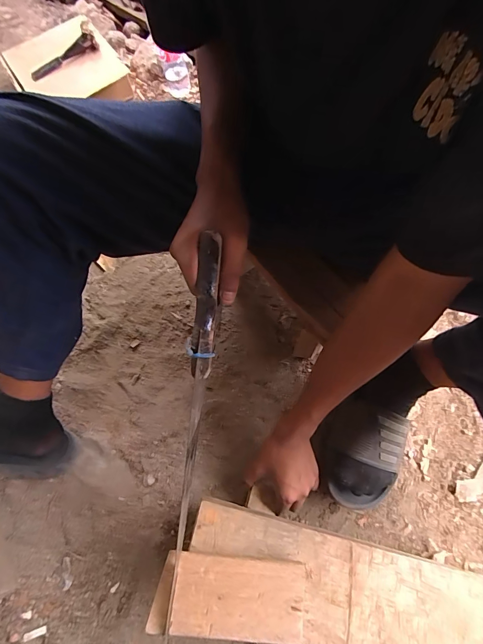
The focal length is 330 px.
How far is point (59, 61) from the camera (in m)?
0.877
